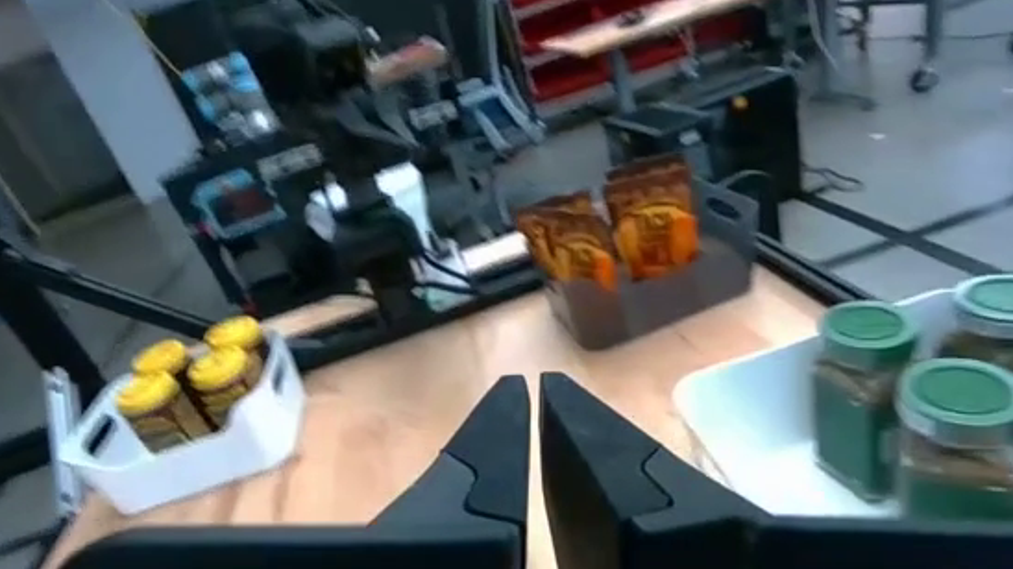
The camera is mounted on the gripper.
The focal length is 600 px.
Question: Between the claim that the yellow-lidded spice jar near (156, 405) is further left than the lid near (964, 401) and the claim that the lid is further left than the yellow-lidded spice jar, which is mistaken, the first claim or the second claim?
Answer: The second claim

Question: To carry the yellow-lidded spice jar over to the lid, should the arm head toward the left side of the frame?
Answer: No

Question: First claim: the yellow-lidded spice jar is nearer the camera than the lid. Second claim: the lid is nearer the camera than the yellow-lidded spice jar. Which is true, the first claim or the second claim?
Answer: The second claim

